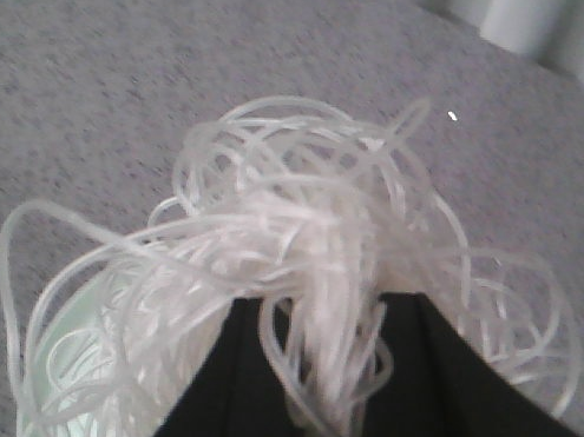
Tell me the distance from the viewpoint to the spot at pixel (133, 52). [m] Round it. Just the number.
0.50

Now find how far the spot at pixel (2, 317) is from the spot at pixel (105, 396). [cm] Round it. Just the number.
20

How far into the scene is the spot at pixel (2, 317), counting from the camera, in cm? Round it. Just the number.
37

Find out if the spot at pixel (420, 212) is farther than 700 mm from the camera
no

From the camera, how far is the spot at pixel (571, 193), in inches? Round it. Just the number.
17

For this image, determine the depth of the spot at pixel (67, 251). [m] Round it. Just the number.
0.39

